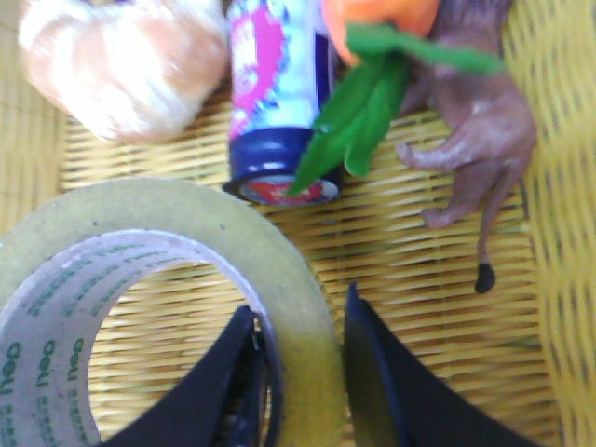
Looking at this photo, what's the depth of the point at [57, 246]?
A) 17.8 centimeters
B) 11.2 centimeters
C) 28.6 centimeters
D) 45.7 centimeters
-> B)
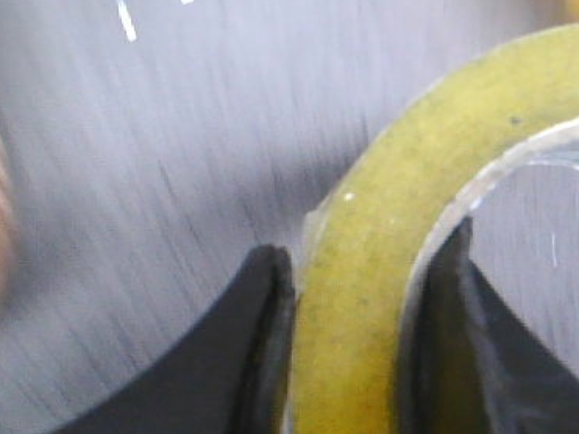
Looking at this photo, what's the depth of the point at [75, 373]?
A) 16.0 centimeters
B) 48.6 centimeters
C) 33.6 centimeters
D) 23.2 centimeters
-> D)
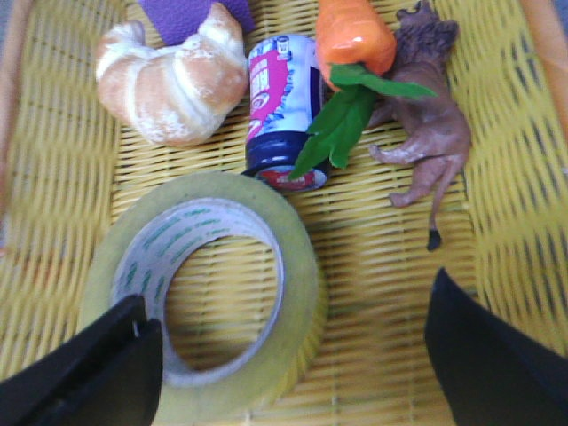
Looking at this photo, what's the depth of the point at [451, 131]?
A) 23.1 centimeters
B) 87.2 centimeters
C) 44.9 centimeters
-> A)
